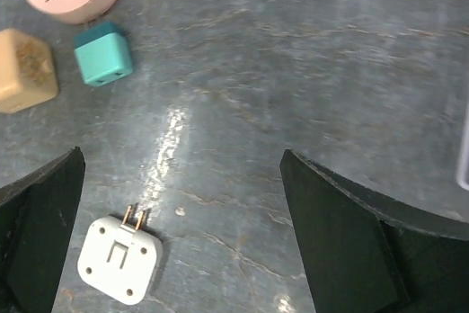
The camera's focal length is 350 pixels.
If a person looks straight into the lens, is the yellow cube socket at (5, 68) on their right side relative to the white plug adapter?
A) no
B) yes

B

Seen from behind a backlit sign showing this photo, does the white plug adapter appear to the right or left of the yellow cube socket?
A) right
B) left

B

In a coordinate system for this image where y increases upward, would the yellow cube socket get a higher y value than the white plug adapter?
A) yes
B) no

A

